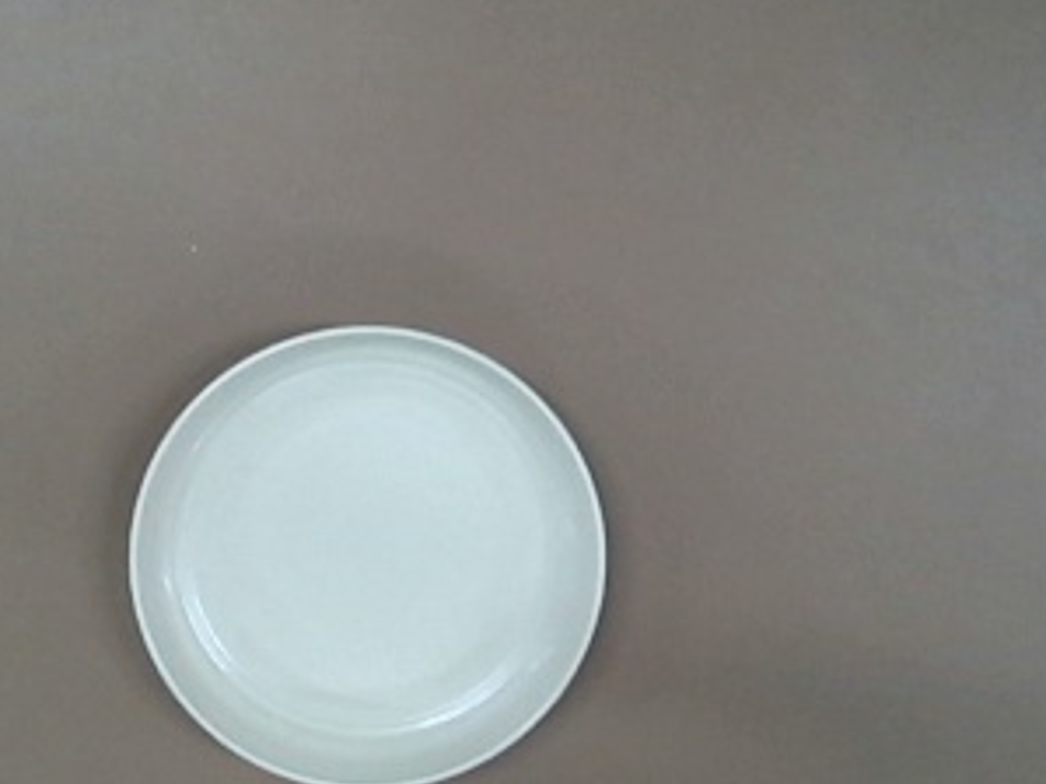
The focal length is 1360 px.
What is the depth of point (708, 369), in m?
0.586
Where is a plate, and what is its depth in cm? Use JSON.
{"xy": [365, 544], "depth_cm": 58.5}
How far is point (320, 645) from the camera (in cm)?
58.9
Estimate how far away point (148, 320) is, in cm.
57.9
